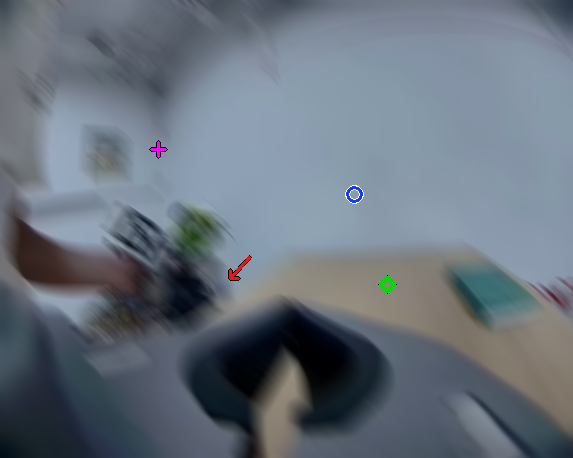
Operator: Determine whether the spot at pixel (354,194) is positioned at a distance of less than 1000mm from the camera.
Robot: Yep.
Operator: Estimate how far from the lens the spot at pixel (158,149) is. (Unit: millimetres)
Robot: 1636
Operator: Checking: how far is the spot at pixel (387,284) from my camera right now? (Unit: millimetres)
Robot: 465
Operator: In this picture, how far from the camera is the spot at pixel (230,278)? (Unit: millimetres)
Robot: 1414
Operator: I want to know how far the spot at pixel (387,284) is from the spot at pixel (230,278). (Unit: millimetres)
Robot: 1283
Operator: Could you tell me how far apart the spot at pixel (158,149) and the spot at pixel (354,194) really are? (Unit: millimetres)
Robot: 2262
